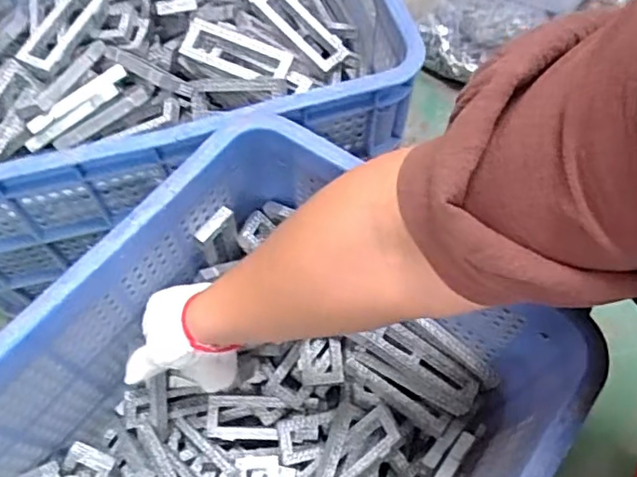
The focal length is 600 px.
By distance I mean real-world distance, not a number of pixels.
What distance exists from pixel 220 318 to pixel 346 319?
115mm

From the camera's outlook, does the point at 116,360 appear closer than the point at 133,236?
No

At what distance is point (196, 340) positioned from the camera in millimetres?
465

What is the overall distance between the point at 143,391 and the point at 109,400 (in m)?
0.055

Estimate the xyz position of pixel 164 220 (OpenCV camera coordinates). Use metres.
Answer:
(-0.127, -0.015, 0.489)

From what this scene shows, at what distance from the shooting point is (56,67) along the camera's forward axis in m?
0.607

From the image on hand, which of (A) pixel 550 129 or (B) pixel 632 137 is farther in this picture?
(A) pixel 550 129

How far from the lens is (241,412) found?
0.626m

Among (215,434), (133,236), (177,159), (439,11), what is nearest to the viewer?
(133,236)

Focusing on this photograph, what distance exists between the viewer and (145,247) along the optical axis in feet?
1.601

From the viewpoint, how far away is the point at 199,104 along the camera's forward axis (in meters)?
0.610

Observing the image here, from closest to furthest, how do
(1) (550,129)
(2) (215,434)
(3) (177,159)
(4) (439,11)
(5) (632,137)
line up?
1. (5) (632,137)
2. (1) (550,129)
3. (3) (177,159)
4. (2) (215,434)
5. (4) (439,11)

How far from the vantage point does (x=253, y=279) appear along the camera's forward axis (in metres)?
0.381

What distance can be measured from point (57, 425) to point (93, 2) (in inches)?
16.78

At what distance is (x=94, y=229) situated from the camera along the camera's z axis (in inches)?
23.22

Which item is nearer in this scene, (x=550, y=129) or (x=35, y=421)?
(x=550, y=129)

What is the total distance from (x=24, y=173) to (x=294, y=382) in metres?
0.339

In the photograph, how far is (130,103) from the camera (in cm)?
58.4

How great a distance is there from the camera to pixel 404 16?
0.559 m

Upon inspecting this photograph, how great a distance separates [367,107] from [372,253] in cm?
27.7

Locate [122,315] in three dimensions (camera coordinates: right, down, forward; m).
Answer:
(-0.172, 0.068, 0.522)

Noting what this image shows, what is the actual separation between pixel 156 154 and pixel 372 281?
0.280 metres

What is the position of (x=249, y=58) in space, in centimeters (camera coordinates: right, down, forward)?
(-6.9, -18.1, 59.5)
